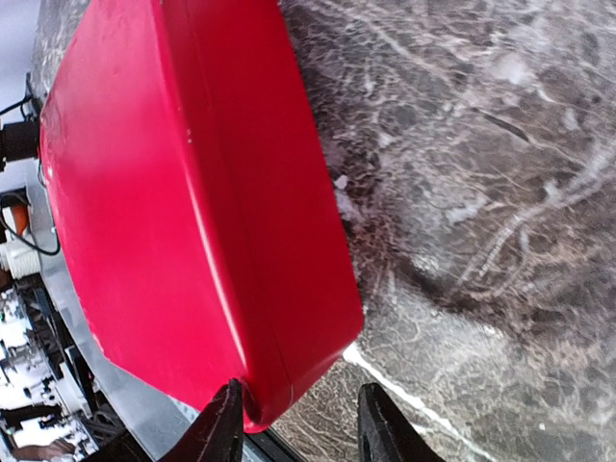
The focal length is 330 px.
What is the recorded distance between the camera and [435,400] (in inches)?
4.93

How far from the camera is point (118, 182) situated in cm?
10.7

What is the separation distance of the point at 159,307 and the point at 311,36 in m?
0.12

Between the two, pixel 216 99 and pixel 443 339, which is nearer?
pixel 216 99

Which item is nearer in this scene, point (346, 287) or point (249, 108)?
point (249, 108)

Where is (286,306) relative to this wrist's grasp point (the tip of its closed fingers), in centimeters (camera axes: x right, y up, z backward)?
(-0.4, 2.9, -0.4)

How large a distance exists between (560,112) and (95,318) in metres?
0.25

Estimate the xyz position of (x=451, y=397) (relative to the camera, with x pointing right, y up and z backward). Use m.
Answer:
(0.066, -0.072, -0.120)

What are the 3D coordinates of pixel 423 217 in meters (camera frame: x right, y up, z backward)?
(0.044, 0.005, -0.111)

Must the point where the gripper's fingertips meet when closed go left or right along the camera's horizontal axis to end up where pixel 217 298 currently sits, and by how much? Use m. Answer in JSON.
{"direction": "left", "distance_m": 0.022}

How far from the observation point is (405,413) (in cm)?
13.6

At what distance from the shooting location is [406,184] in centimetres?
11.2

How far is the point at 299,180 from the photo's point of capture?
0.11 m

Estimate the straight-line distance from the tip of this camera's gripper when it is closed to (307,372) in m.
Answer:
0.01

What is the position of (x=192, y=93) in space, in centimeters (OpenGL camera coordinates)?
(-2.9, 3.7, -8.1)

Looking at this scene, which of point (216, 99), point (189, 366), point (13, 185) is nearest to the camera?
point (216, 99)

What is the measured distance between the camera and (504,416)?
0.11 m

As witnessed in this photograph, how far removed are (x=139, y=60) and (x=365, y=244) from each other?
0.10 metres

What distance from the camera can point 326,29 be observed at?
112mm

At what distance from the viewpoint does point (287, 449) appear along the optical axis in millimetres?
205

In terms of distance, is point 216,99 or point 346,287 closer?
point 216,99

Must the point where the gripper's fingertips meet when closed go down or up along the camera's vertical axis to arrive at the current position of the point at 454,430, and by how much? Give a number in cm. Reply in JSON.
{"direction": "down", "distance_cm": 4.0}

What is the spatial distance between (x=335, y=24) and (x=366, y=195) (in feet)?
0.22

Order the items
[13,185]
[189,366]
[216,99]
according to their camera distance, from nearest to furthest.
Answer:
[216,99] → [189,366] → [13,185]

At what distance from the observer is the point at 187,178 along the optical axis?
8.1 centimetres

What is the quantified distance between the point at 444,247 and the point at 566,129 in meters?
0.06

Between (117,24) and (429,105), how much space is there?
112mm
